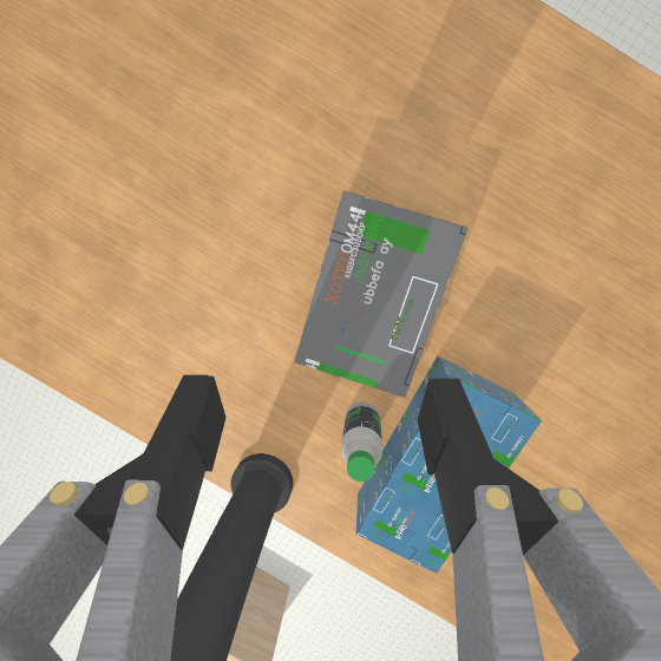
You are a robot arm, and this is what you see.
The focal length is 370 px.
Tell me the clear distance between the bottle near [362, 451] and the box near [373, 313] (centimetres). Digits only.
4.4
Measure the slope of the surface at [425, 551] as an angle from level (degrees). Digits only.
0
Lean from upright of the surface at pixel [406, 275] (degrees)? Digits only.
90
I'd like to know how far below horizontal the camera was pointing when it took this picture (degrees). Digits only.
76
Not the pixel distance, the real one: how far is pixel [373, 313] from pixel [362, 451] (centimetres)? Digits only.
15.4
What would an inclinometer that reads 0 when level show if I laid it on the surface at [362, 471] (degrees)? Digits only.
0
